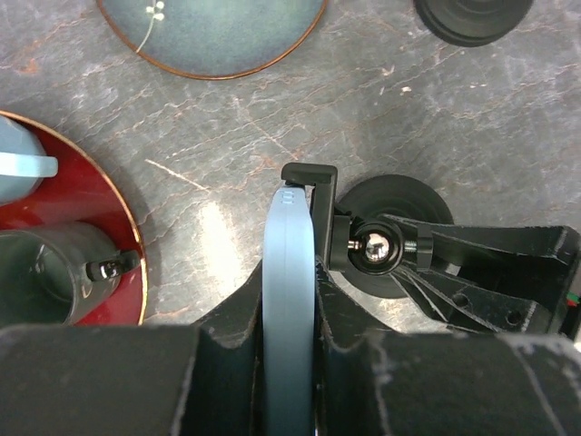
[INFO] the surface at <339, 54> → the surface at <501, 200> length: 21 centimeters
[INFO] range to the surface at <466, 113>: 34 centimeters
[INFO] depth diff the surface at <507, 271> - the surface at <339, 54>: -11 centimeters
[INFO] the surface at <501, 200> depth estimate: 35 centimeters
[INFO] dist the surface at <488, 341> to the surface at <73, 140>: 39 centimeters
